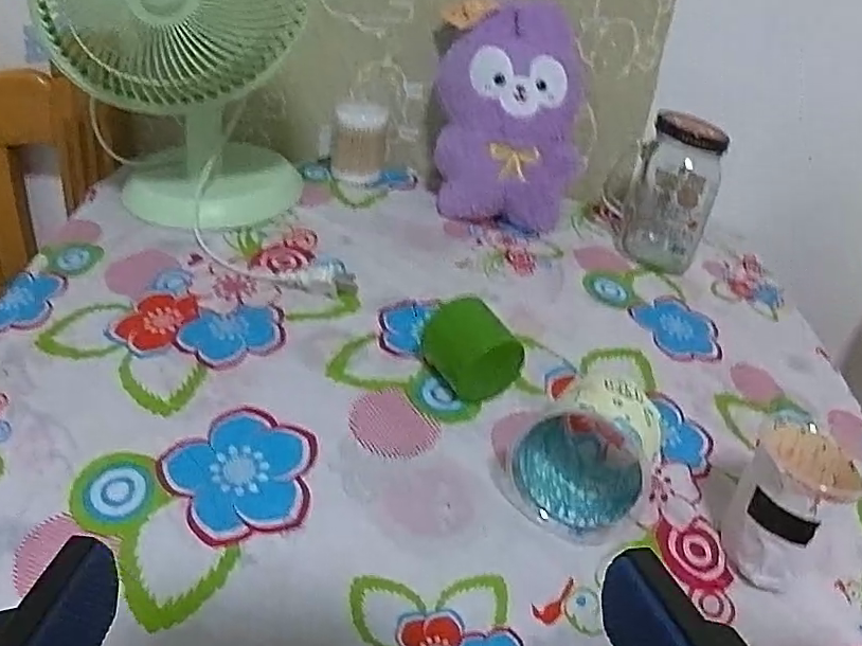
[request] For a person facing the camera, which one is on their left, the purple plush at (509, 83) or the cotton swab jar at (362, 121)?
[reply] The purple plush.
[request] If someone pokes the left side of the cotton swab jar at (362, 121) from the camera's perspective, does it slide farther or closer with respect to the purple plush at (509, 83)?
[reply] Closer.
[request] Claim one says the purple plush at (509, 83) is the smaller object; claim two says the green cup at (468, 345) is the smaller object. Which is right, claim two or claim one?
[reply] Claim two.
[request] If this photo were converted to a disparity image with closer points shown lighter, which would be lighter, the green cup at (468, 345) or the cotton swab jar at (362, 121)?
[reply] The green cup.
